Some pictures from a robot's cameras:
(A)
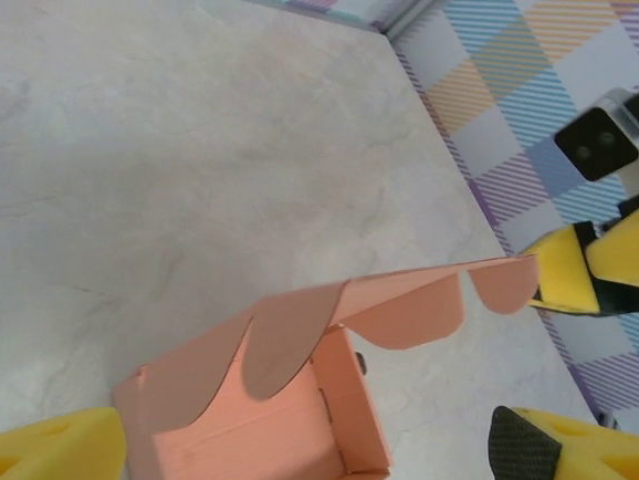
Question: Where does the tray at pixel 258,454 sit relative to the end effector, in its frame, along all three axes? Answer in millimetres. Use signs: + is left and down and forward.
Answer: (30, 154, 126)

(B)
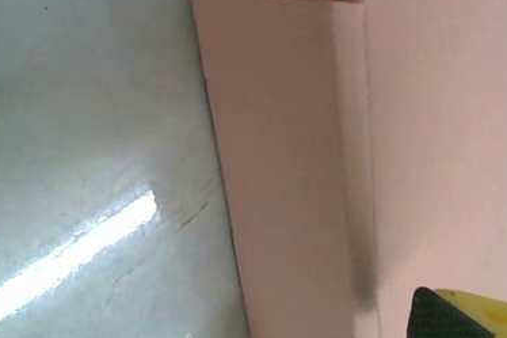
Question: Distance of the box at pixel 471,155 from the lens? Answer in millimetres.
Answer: 104

